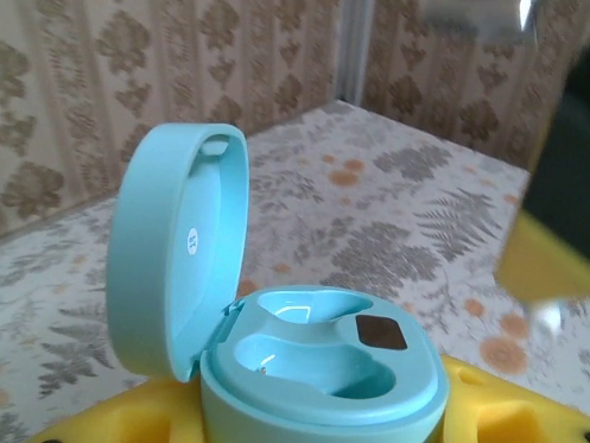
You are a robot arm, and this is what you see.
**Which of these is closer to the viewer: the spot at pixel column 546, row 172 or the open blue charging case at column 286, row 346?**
The open blue charging case at column 286, row 346.

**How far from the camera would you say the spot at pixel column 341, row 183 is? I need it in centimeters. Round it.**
Around 61 centimeters.

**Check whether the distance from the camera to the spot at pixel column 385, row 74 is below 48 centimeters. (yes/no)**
No.

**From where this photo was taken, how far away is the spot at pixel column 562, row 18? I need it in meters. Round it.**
Around 0.60 meters.

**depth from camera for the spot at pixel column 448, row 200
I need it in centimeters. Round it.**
Around 59 centimeters.

